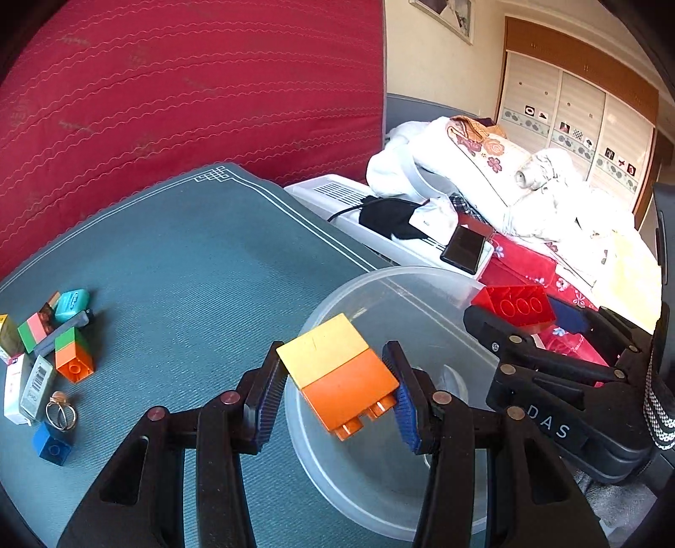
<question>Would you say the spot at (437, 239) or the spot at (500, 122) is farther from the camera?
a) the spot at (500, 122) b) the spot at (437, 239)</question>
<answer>a) the spot at (500, 122)</answer>
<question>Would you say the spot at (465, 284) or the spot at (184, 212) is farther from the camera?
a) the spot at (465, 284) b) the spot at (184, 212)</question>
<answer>b) the spot at (184, 212)</answer>
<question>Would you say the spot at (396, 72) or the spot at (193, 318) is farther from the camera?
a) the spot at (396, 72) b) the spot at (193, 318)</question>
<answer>a) the spot at (396, 72)</answer>
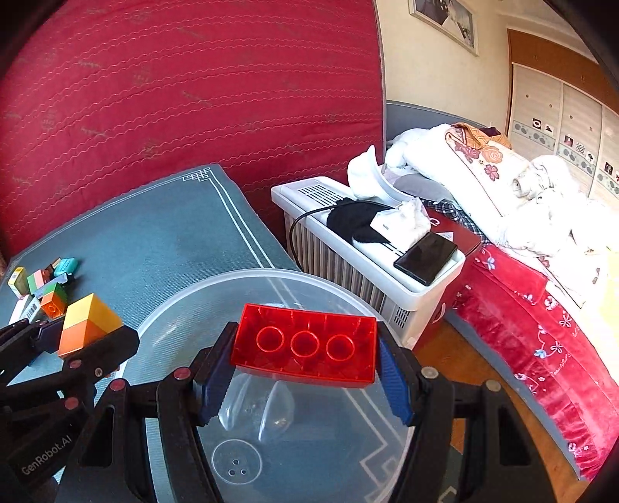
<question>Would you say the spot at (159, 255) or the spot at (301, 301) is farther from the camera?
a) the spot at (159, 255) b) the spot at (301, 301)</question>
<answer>a) the spot at (159, 255)</answer>
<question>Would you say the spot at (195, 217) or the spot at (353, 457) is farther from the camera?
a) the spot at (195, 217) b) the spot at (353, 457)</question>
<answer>a) the spot at (195, 217)</answer>
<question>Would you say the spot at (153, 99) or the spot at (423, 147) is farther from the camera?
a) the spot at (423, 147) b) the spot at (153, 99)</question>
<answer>a) the spot at (423, 147)</answer>
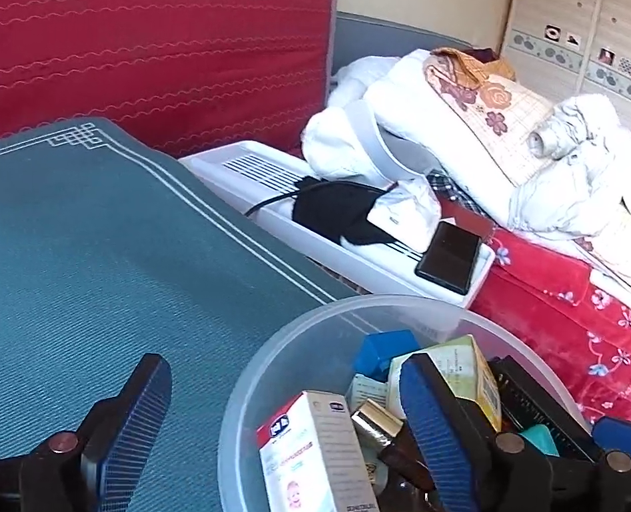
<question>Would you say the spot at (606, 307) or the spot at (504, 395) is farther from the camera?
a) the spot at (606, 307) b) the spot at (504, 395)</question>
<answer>a) the spot at (606, 307)</answer>
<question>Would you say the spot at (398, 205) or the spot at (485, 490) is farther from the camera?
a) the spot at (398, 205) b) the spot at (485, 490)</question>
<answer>a) the spot at (398, 205)</answer>
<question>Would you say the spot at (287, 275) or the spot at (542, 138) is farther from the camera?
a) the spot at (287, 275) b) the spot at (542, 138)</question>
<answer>b) the spot at (542, 138)</answer>
